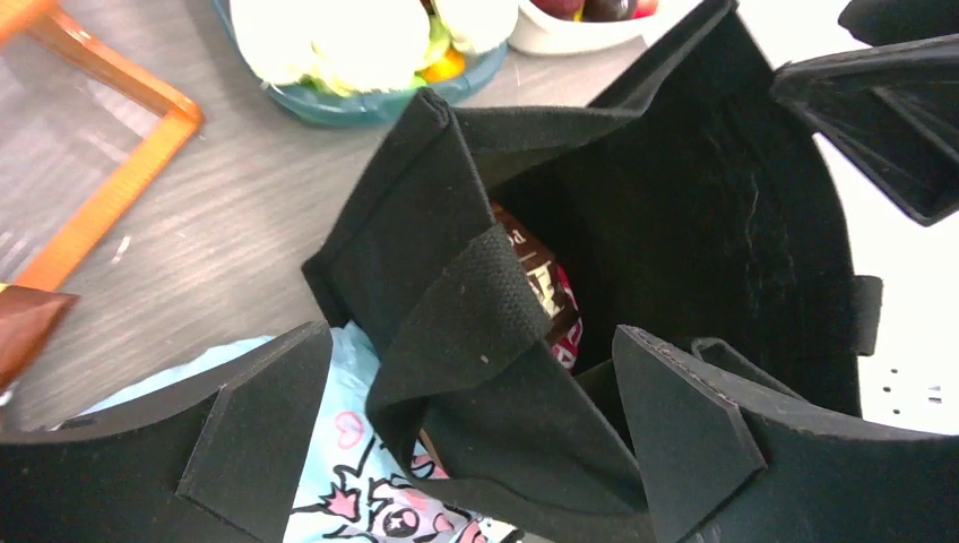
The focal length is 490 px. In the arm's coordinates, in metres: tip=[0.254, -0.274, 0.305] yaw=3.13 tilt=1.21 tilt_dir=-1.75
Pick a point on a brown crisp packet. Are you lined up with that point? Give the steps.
Brown crisp packet: pixel (34, 308)
Spot straight below the gripper: (351, 382)
Error right in the image: about -0.181 m
Error up in the image: about 0.036 m
Image right, in the arm's axes = (cos(yaw), sin(yaw)) = (cos(3.13), sin(3.13)) = (-1.000, 0.012)
Image up, in the arm's axes = (-sin(yaw), cos(yaw)) = (-0.012, -1.000)
Move = error right * image right + error up * image up = -0.181 * (-1.000, 0.012) + 0.036 * (-0.012, -1.000) = (0.181, -0.038) m
New position = tip + move = (0.254, -0.274) + (0.181, -0.038) = (0.435, -0.312) m
Distance to move = sqrt(0.181^2 + (-0.038)^2) = 0.185 m
Lined up (within 0.02 m)? 0.185 >= 0.02, so no
